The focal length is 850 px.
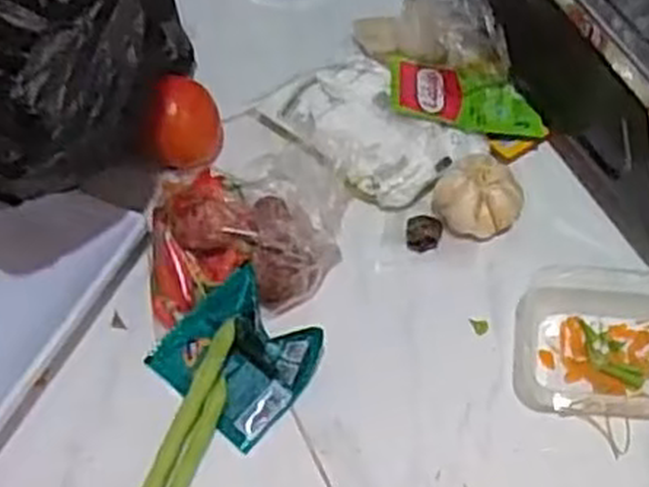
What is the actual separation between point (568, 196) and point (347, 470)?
8.53 inches

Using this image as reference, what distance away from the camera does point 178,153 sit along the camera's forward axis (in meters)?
0.544

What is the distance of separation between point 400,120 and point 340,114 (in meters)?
0.037

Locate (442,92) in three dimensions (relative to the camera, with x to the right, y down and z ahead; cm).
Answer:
(7.5, -9.2, 54.4)

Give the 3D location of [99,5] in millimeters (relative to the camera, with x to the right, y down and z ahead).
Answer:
(-106, -114, 467)

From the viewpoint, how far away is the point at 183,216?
49.1 centimetres

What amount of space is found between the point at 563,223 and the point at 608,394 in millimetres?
116

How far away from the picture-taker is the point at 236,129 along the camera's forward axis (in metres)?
0.579

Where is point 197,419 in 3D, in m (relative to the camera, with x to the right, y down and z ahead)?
(-0.065, 0.093, 0.457)

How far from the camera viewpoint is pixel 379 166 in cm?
51.9

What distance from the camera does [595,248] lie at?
494mm

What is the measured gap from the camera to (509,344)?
0.467m

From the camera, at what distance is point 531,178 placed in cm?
52.3

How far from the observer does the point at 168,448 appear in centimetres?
45.1

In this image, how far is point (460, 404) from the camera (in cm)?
45.2
